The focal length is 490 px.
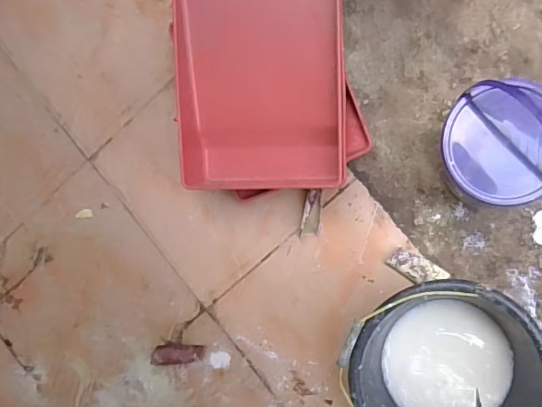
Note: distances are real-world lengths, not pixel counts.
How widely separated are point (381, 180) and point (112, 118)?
1.882 ft

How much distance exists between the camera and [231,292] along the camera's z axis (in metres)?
0.985

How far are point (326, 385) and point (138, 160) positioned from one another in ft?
1.966

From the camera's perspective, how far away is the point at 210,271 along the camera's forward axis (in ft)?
3.300

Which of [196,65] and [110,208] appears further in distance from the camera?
[110,208]

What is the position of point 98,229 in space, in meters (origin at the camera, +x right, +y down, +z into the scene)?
(-0.348, 0.059, 1.088)

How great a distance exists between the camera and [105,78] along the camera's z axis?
43.61 inches

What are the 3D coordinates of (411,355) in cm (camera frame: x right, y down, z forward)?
(25.0, 26.9, 81.4)

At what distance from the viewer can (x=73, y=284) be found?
43.03 inches

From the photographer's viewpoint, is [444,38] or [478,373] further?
[444,38]

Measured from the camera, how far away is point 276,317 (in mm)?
954

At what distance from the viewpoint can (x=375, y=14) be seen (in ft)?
3.074

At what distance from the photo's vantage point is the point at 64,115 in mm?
1123

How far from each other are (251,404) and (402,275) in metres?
0.394

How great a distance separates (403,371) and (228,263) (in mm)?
401

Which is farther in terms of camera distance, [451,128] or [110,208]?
[110,208]

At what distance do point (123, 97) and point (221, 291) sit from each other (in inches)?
17.79

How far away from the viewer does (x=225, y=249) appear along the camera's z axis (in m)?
1.004

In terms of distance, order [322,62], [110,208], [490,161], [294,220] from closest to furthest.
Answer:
[490,161]
[322,62]
[294,220]
[110,208]

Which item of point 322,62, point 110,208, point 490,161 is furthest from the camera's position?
point 110,208

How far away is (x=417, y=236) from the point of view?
879 millimetres

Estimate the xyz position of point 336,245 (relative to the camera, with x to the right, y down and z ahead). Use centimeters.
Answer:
(13.0, 8.4, 92.8)

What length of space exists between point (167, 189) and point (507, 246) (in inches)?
27.03
